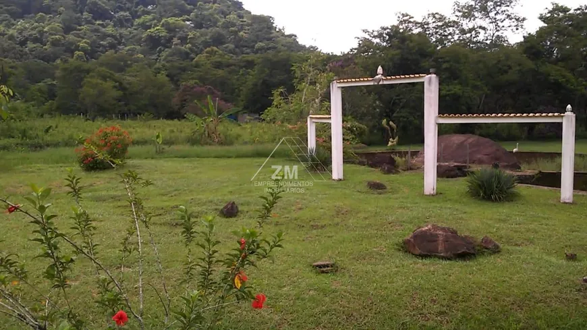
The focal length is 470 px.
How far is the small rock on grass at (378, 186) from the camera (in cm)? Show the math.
Opposite edges: (366, 184), (386, 187)
Real size ≈ 37.6 cm
Size in pixels = √((386 - 366)² + (187 - 184)²) = 20 px
Depth = focal length · real size / size in pixels = 470 · 37.6 / 20 = 883.6 cm
